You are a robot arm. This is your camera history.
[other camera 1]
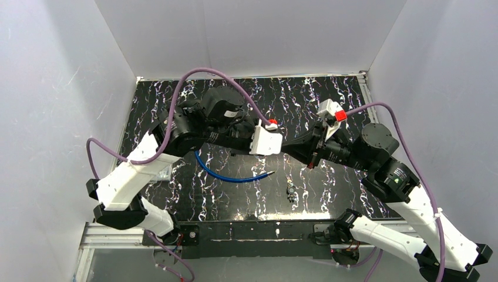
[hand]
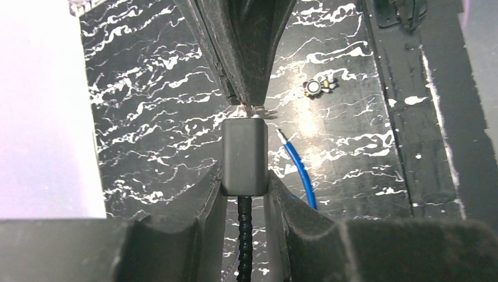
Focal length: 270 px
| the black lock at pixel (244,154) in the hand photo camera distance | 10.3 cm |
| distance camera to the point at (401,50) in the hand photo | 43.7 cm |
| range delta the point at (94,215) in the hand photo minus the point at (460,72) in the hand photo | 29.2 cm |
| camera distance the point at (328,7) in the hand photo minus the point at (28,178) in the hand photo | -10.7 cm |
